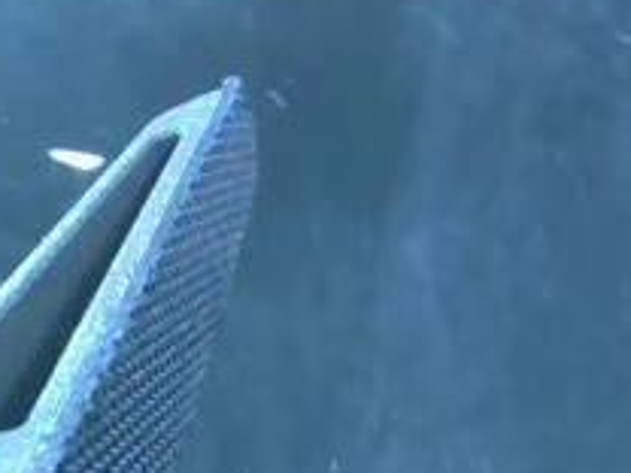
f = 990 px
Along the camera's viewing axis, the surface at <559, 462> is 14.2 in out.
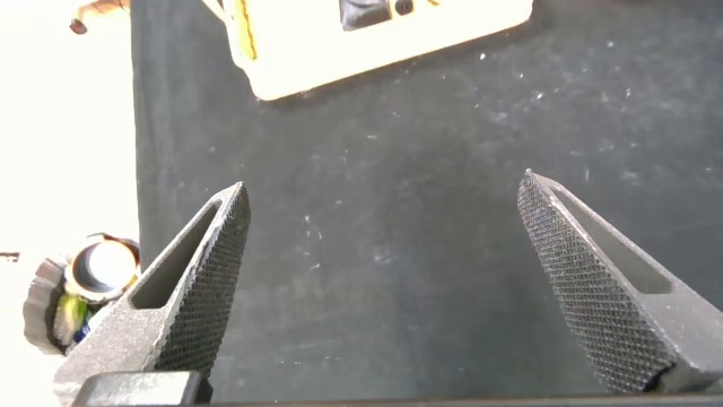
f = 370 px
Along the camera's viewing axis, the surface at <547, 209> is 4.2 in out.
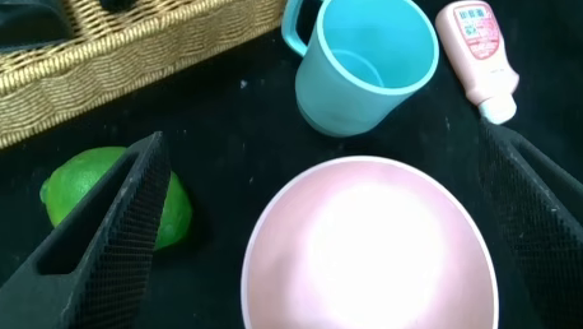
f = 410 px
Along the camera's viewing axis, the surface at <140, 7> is 12.5 in out.
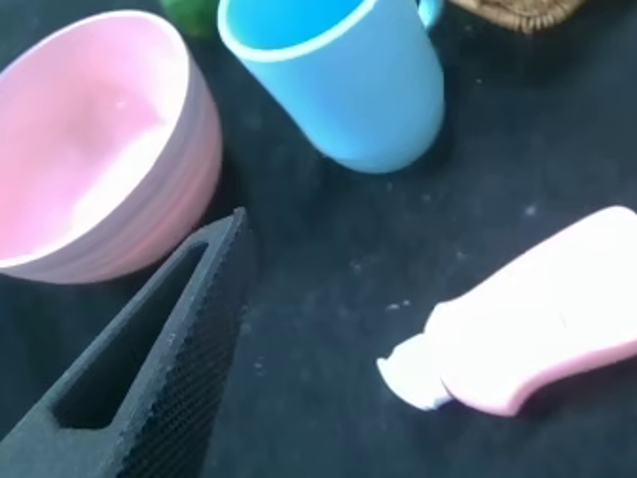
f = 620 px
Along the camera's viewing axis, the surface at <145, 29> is 13.6 in out.
